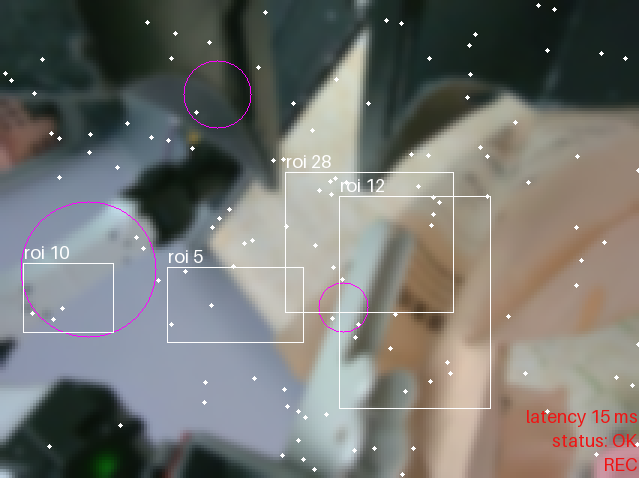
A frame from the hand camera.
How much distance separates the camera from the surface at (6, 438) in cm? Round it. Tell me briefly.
27 centimetres from the camera.
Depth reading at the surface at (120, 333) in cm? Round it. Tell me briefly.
The depth is 79 centimetres.
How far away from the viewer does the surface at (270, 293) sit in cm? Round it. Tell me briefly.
Maybe 76 centimetres.
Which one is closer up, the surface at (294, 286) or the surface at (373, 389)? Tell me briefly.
The nearer one is the surface at (373, 389).
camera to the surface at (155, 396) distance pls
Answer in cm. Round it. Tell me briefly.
Roughly 78 centimetres from the viewpoint.
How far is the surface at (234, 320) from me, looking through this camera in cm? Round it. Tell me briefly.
It's roughly 89 centimetres from the lens.
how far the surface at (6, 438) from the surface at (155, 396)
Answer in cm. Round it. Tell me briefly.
That's roughly 54 centimetres.
